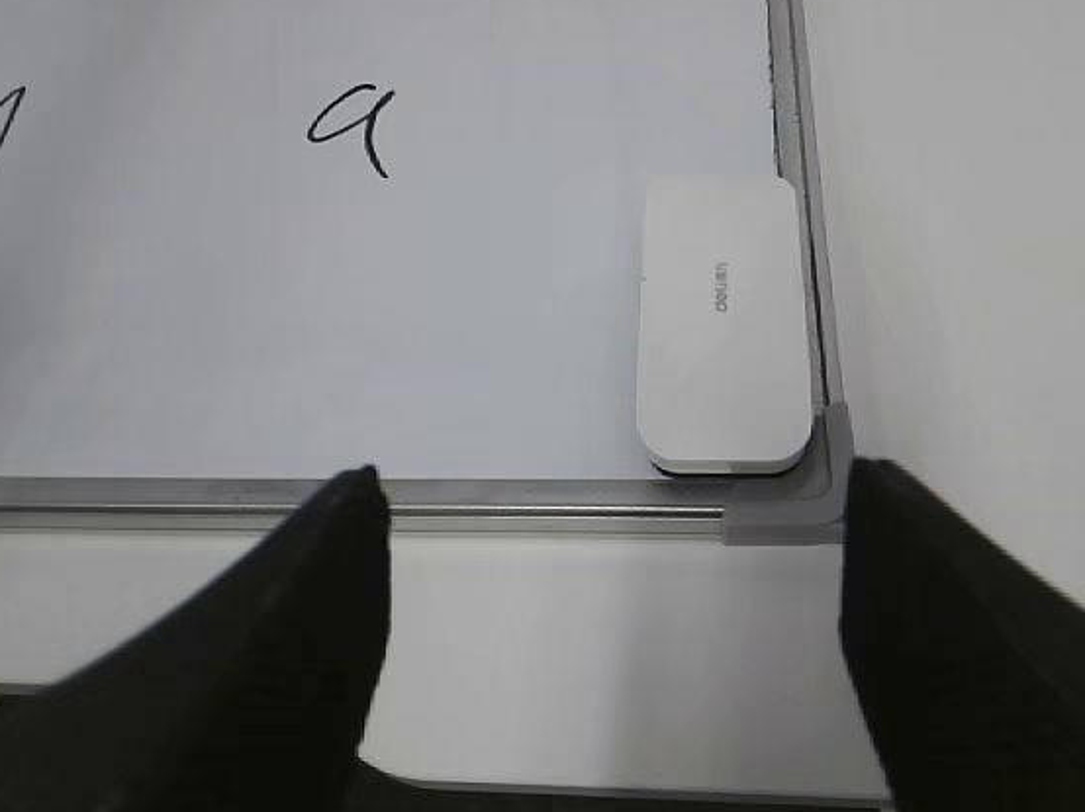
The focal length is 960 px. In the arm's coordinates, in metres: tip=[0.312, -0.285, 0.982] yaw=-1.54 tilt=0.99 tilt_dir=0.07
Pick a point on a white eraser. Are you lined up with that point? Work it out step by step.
White eraser: at (725, 343)
Spot straight below the gripper: (646, 769)
Gap right in the image ≈ 0.034 m
Gap up in the image ≈ 0.133 m
Image right, in the arm's axes = (cos(yaw), sin(yaw)) = (cos(-1.54), sin(-1.54)) = (0.031, -1.000)
Image up, in the arm's axes = (-sin(yaw), cos(yaw)) = (1.000, 0.031)
Move = gap right × image right + gap up × image up = 0.034 × (0.031, -1.000) + 0.133 × (1.000, 0.031) = (0.134, -0.030) m
Target = tip + move = (0.312, -0.285) + (0.134, -0.030) = (0.446, -0.315) m
Length of the move = √(0.134² + (-0.030)²) = 0.137 m
Lined up (within 0.02 m)? 0.137 ≥ 0.02, so no
